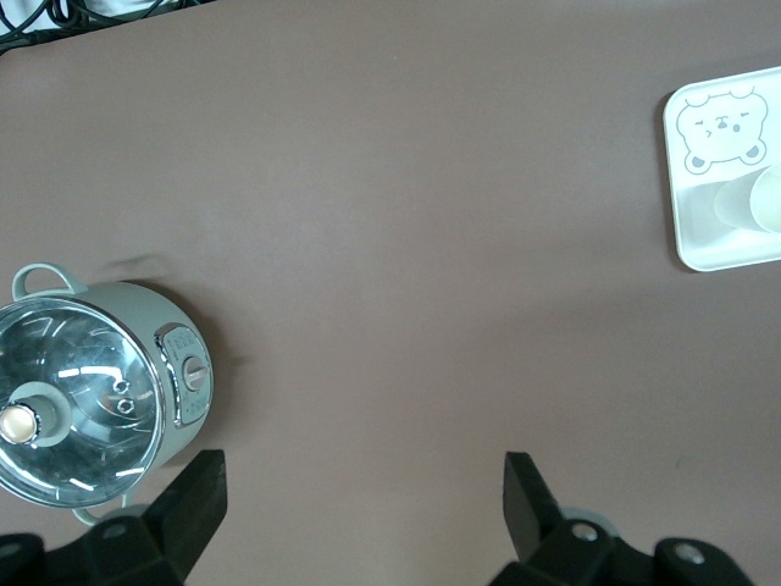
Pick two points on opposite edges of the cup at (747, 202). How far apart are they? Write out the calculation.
Actual span ≈ 6.0 cm
Opposite edges: (747, 175), (747, 228)
Span in the image = 228 − 175 = 53 px
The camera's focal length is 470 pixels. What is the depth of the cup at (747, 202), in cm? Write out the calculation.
Distance = focal length × actual span ÷ span in the image = 470 × 6.0 ÷ 53 = 53.2 cm
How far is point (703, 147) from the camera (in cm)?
56.0
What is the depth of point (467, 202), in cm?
58.9
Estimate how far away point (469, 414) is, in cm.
62.2
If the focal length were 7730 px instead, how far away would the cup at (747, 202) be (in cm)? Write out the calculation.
Distance = focal length × actual span ÷ span in the image = 7730 × 6.0 ÷ 53 = 875.1 cm
